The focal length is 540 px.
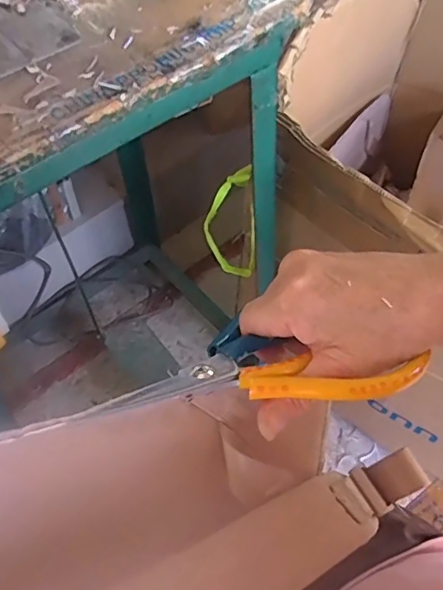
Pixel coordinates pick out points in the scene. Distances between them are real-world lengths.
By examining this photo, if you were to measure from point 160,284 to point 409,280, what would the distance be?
3.319 feet

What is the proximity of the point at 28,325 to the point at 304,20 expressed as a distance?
2.750 feet

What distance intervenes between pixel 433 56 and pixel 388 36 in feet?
0.421

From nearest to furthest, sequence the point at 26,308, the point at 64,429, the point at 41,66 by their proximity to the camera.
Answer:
1. the point at 64,429
2. the point at 41,66
3. the point at 26,308

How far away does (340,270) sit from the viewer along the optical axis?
10.78 inches

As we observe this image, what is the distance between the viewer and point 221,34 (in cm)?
48.5

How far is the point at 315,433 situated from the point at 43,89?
335 millimetres

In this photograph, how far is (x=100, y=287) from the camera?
1230mm

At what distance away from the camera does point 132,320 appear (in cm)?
108.1

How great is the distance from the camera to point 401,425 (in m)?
0.924

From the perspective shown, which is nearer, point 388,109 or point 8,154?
point 8,154

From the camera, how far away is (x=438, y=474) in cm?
97.1

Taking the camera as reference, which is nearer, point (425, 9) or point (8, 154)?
point (8, 154)

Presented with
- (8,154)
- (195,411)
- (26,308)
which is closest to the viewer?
(195,411)

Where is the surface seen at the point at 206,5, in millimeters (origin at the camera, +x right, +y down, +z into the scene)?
(-14, -255, 508)

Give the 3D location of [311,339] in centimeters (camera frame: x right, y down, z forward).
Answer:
(4.4, 2.3, 26.8)

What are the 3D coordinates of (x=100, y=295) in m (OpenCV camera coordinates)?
(-0.284, 0.005, 1.264)

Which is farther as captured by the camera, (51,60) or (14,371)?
(14,371)

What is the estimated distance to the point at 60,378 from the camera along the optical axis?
1143mm

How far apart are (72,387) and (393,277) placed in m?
0.991

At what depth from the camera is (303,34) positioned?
0.811 meters

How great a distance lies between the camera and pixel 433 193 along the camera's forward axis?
1007 millimetres

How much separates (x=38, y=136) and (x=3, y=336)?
2.516 feet
